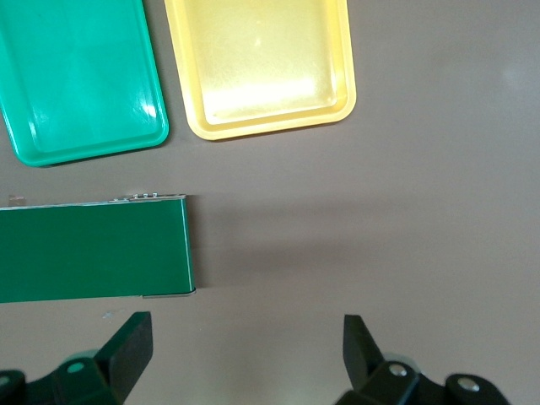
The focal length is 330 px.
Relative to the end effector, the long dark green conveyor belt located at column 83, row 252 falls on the left.
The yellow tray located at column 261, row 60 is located 45.0cm from the end effector's fingertips.
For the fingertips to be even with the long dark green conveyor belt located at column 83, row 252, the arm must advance 33.3cm.
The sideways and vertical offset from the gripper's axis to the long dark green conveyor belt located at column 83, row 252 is 27.5cm left and 5.4cm down.
